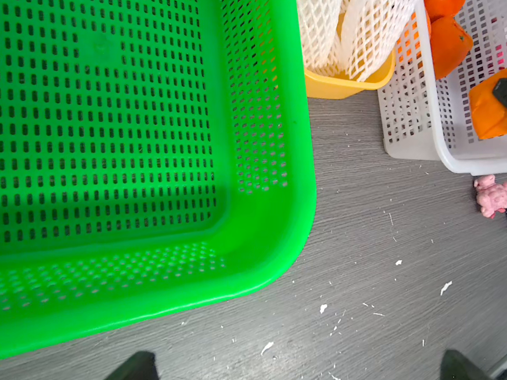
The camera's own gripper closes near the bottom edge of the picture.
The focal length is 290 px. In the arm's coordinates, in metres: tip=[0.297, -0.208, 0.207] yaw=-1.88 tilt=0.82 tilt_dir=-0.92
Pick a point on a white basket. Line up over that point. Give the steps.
White basket: pixel (427, 126)
Spot straight below the gripper: (176, 300)
Error right in the picture ≈ 0.229 m
Error up in the picture ≈ 0.166 m
Picture right, in the arm's axes = (cos(yaw), sin(yaw)) = (cos(-1.88), sin(-1.88)) = (-0.304, -0.953)
Picture up, in the arm's axes = (-sin(yaw), cos(yaw)) = (0.953, -0.304)
Move = error right × picture right + error up × picture up = 0.229 × (-0.304, -0.953) + 0.166 × (0.953, -0.304) = (0.089, -0.269) m
Goal = tip + move = (0.297, -0.208) + (0.089, -0.269) = (0.386, -0.477) m
Distance to move = √(0.089² + (-0.269)²) = 0.283 m
Lined up to begin with (within 0.02 m)? 0.283 ≥ 0.02, so no
